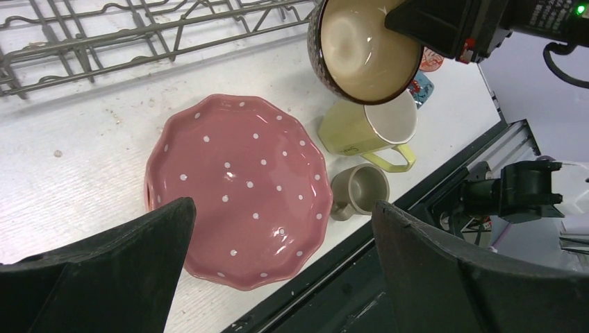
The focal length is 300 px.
(1) Would you say the pink plate seen at (x=236, y=159) sits to the right of the claw? Write 1 for yes and 0 for no.
Solution: 0
(2) Is the dish rack seen at (x=150, y=24) situated within 200 millimeters of the tips of the gripper's fingers, straight-line? Write 1 for yes and 0 for no.
Solution: 0
(3) quick one: does the yellow mug move right or left to get to the dish rack seen at (x=150, y=24)?
Solution: Left
(4) Vertically in the image, from the dish rack seen at (x=150, y=24) to the yellow mug: up or down?
Solution: Down
(5) In the image, to move the pink plate seen at (x=236, y=159) to the dish rack seen at (x=150, y=24), is the direction down or up?
Solution: Up
